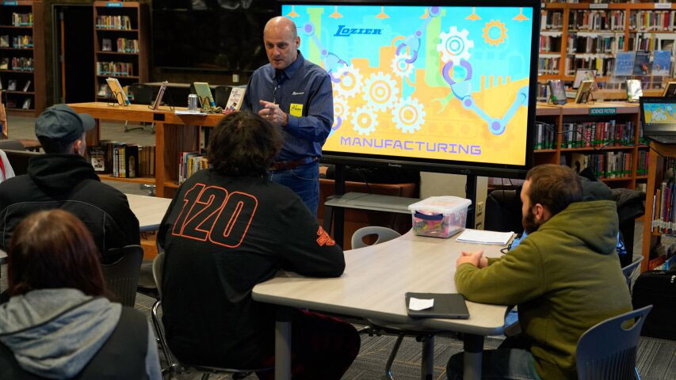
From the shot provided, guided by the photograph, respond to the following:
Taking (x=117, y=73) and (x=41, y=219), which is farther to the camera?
(x=117, y=73)

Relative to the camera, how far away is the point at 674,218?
474 cm

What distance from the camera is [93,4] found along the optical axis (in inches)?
593

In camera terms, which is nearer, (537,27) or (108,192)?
(108,192)

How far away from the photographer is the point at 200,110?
5.57 m

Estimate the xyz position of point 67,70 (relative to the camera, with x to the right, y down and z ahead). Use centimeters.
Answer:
(-553, -246, 1561)

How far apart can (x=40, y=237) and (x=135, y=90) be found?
7.90 m

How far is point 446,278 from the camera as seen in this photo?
271cm

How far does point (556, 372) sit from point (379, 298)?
60 centimetres

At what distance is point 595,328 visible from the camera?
7.36 ft

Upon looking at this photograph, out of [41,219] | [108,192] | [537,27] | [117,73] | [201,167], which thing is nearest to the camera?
[41,219]

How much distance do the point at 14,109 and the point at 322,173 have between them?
12.4m

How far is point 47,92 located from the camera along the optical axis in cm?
1598

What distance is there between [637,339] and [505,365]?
1.42 feet

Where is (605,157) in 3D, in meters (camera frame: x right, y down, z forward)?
(2.58, -0.31, 7.38)

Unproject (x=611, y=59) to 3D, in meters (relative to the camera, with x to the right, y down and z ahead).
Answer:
(3.89, -1.86, 10.87)

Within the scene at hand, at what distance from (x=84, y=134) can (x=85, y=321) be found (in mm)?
1445

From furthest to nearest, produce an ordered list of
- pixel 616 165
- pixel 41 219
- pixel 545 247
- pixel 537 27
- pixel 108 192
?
pixel 616 165 → pixel 537 27 → pixel 108 192 → pixel 545 247 → pixel 41 219

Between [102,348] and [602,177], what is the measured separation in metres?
6.45

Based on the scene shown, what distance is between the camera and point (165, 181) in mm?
5672

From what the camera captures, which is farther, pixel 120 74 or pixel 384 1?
pixel 120 74

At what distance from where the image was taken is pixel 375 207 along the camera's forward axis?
4.56 meters

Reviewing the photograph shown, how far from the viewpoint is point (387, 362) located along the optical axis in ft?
11.0
